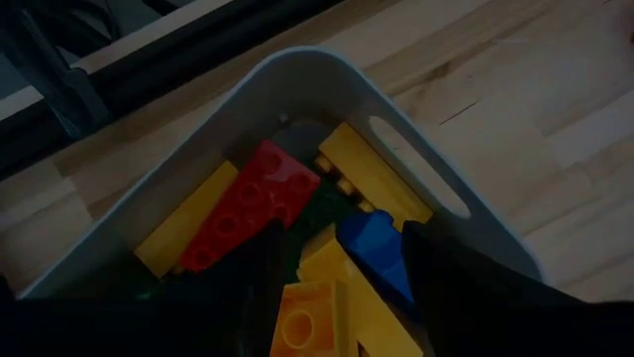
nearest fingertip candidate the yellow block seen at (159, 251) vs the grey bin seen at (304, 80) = grey bin
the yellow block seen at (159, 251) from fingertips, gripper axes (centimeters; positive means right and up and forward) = [-9, -3, 3]
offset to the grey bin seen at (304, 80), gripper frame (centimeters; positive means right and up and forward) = [-2, 5, 4]
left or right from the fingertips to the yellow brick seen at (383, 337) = right
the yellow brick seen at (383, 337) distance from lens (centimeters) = 13
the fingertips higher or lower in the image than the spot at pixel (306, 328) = higher
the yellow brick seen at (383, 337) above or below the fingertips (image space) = below
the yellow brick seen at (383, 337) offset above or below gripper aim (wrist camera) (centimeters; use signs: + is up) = -5
